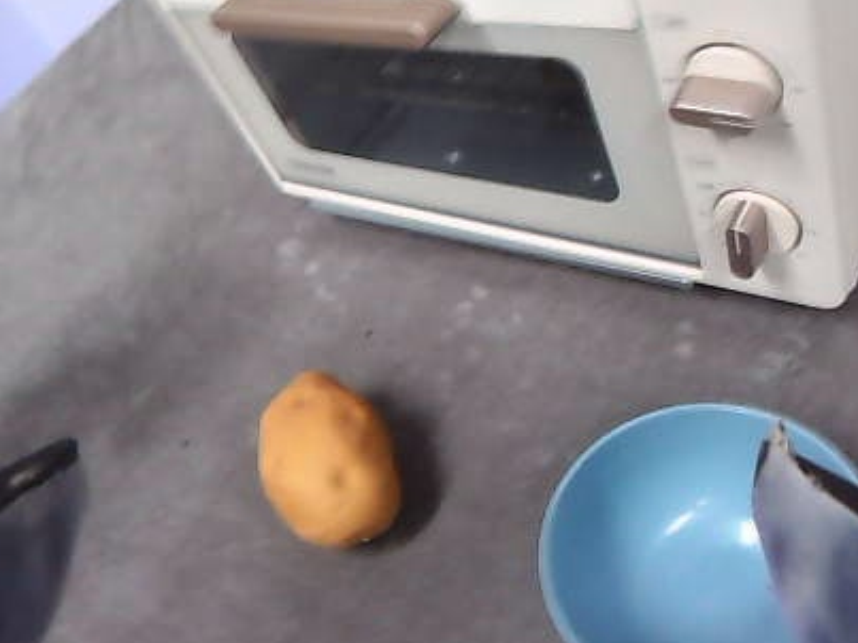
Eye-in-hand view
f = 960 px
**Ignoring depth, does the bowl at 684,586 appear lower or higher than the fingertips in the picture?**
lower

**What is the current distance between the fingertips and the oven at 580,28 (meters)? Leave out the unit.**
0.277

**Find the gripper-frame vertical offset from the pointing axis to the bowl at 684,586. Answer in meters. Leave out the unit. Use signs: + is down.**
0.184

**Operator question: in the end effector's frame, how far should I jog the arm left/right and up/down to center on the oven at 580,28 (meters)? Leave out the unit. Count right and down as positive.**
0.061, -0.028

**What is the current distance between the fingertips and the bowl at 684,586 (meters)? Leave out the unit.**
0.293

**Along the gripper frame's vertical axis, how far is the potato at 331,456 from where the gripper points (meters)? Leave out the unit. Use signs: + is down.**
0.159

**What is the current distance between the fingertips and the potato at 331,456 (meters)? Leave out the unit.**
0.308

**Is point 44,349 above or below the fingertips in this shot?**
above

